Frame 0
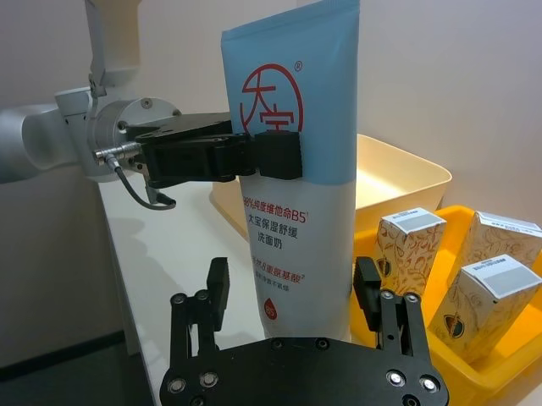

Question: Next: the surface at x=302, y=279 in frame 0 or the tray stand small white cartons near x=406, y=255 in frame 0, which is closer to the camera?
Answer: The surface at x=302, y=279 in frame 0

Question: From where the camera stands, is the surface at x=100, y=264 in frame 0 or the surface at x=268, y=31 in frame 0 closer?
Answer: The surface at x=268, y=31 in frame 0

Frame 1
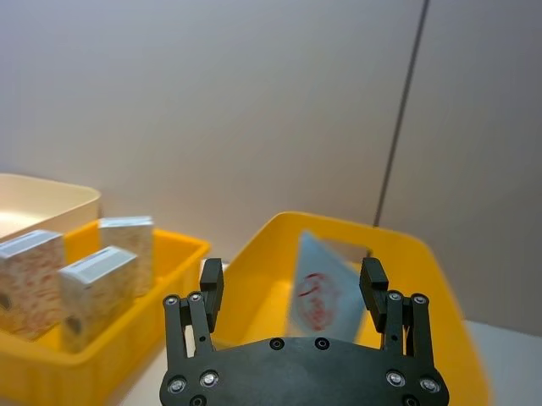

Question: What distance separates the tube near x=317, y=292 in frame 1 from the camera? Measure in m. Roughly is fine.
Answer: 0.23 meters

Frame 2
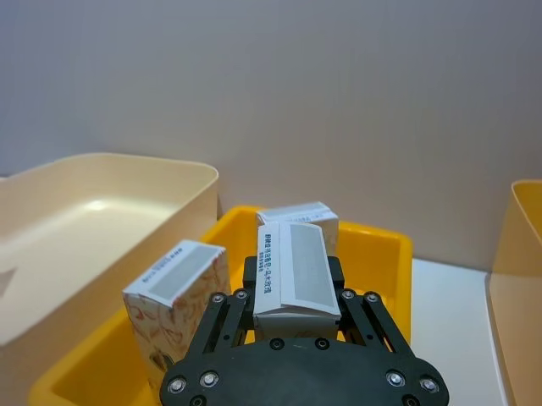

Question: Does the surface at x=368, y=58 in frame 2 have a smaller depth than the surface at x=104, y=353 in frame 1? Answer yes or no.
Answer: No

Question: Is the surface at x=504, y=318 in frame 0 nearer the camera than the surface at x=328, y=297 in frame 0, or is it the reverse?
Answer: The surface at x=328, y=297 in frame 0

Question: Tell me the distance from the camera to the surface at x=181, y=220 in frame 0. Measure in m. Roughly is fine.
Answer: 0.48 meters

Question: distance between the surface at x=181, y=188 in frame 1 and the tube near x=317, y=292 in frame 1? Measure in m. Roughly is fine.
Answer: 0.37 meters

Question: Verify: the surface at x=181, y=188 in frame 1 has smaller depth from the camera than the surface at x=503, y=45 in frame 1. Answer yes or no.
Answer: No

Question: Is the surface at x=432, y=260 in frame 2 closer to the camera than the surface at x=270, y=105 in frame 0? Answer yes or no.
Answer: No

